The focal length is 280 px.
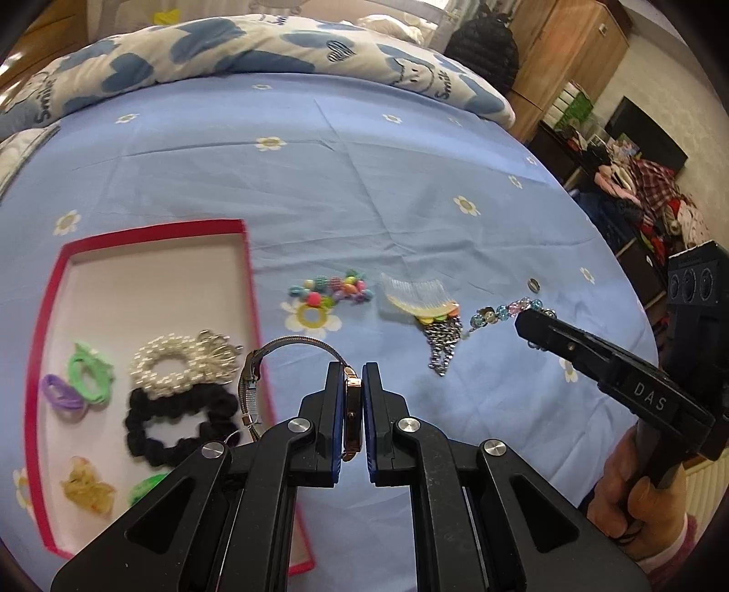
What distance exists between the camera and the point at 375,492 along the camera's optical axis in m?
0.165

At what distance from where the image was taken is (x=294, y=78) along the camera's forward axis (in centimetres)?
56.7

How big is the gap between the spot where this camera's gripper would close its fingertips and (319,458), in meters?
0.061

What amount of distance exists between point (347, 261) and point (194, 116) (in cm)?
42.1

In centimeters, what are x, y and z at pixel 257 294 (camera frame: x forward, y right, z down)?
(23.6, -8.2, -0.5)

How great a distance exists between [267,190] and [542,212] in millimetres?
608

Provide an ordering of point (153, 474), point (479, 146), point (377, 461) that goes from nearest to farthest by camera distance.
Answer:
point (377, 461)
point (153, 474)
point (479, 146)

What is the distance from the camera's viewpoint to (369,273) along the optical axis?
28.3cm

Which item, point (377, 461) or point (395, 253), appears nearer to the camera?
point (377, 461)

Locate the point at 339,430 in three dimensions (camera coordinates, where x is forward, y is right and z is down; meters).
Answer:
(0.082, -0.004, 0.041)

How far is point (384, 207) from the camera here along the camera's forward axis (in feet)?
1.148

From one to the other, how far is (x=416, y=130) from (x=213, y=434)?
67.2 cm

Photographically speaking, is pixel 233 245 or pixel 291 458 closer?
pixel 291 458

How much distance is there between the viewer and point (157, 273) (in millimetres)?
216

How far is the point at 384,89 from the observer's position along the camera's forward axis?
662 millimetres

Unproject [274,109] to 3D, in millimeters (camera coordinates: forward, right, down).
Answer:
(444, -152, -376)

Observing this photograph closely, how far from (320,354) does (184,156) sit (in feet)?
1.110

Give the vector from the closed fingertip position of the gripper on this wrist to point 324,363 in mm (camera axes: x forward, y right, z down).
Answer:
(86, -21, 15)

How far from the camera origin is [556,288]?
37.6 cm

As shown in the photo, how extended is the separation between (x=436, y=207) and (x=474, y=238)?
7.3cm

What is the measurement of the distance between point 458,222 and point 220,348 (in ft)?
1.170

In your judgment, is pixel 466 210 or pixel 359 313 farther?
pixel 466 210

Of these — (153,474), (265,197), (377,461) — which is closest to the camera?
(377,461)

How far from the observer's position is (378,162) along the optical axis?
414 mm

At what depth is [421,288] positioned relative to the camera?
0.954ft

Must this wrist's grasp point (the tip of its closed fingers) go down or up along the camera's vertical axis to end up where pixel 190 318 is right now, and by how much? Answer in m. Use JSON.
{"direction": "up", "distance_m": 0.020}

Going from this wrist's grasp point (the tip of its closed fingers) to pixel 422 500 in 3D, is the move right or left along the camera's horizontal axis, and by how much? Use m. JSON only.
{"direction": "right", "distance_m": 0.017}
